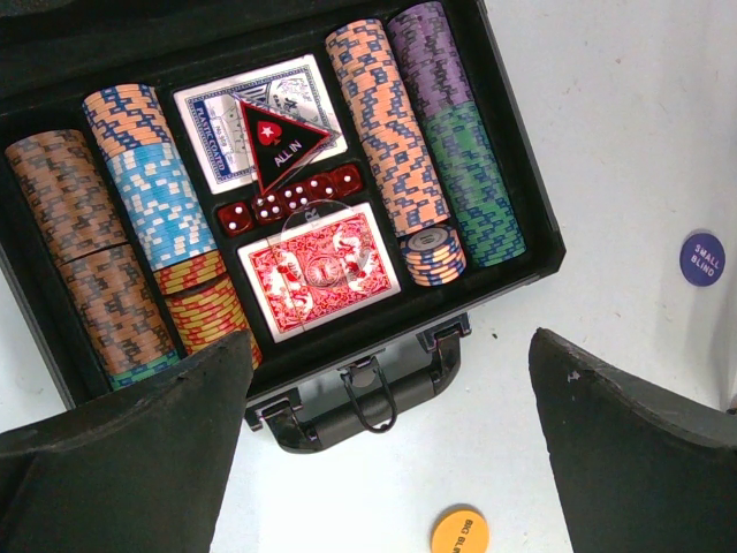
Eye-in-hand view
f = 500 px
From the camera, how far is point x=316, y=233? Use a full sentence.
From the viewpoint of this photo, point x=316, y=233 is 12.6 inches away.

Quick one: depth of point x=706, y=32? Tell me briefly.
Along the camera's viewing axis, point x=706, y=32 is 16.5 inches out.

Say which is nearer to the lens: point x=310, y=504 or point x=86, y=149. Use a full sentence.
Of the two, point x=310, y=504 and point x=86, y=149, the one nearest the camera is point x=86, y=149.

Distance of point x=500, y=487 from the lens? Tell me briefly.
The distance between the lens and point x=500, y=487 is 15.2 inches.

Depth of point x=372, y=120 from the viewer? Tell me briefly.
The camera's distance to point x=372, y=120 comes out to 12.4 inches.

